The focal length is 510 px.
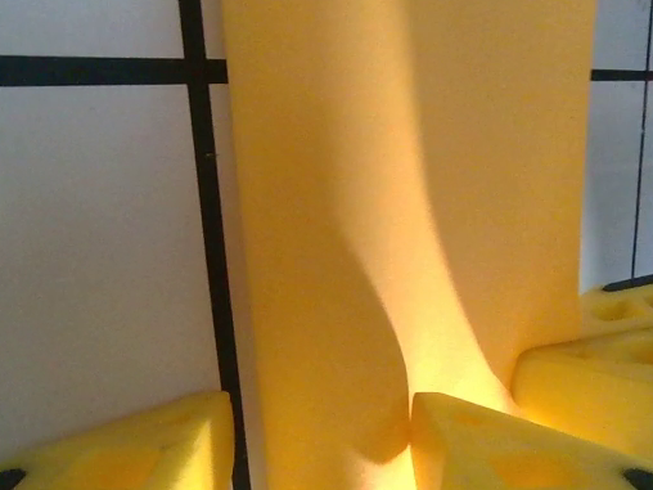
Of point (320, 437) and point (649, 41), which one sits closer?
point (320, 437)

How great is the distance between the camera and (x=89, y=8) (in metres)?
0.070

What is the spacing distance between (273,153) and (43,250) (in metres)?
0.041

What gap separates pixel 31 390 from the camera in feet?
0.238

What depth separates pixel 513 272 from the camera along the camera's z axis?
141 millimetres

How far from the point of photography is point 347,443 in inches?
4.50

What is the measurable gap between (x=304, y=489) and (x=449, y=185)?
0.250 feet

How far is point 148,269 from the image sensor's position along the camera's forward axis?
0.267ft

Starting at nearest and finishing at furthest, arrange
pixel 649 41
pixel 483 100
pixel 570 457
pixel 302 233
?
1. pixel 570 457
2. pixel 302 233
3. pixel 483 100
4. pixel 649 41

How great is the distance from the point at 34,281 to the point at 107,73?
32 mm

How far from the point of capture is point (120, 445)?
71mm

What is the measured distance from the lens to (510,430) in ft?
0.249

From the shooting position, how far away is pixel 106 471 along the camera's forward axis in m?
0.071

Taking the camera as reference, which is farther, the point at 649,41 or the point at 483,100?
the point at 649,41

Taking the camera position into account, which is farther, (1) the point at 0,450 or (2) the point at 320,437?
(2) the point at 320,437

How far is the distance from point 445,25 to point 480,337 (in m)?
0.079

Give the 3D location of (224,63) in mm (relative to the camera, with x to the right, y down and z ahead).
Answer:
(-17, -31, 84)

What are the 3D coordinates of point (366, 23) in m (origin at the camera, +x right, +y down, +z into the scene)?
(0.008, -0.043, 0.097)

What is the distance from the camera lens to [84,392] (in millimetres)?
78

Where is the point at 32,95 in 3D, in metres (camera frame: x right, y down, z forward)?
(-0.040, -0.020, 0.067)

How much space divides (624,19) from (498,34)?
0.308ft

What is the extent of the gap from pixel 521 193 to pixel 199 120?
0.093 meters

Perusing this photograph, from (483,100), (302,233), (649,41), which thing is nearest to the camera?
(302,233)
